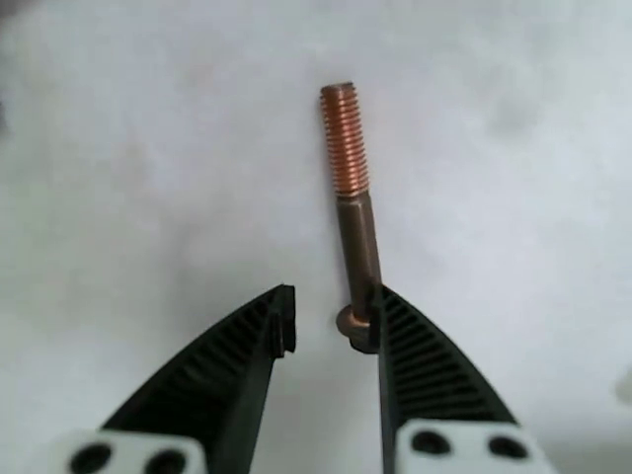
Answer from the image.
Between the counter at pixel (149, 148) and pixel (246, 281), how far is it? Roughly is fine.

5 centimeters

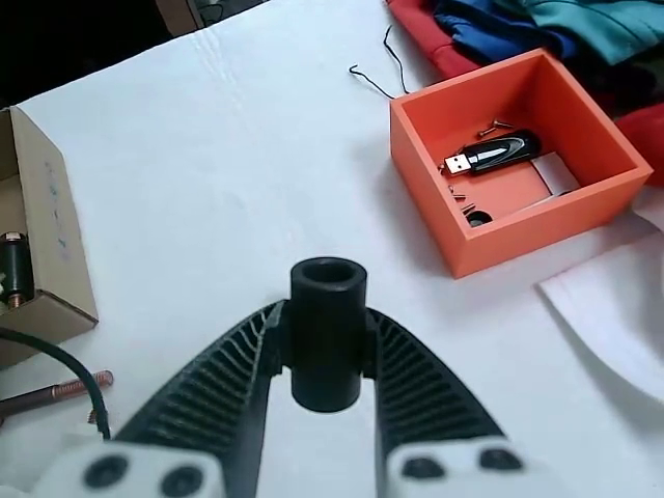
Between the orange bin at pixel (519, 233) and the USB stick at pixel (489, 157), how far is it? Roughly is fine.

7 centimeters

